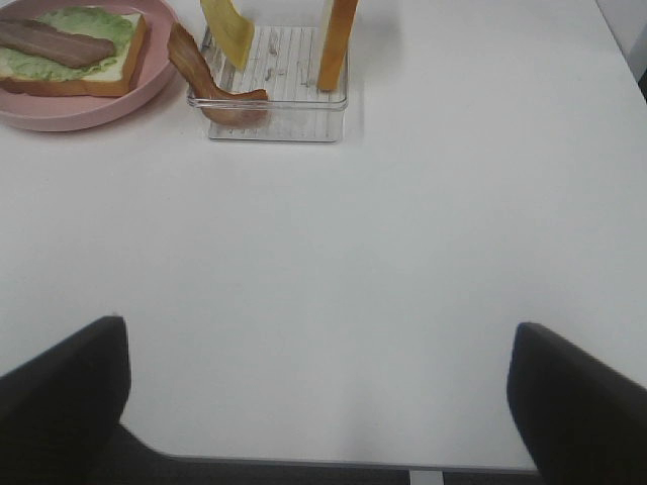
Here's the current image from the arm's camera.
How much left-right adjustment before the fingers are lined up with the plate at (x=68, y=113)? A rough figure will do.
Left 22 cm.
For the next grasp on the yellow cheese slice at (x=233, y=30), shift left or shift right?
Left.
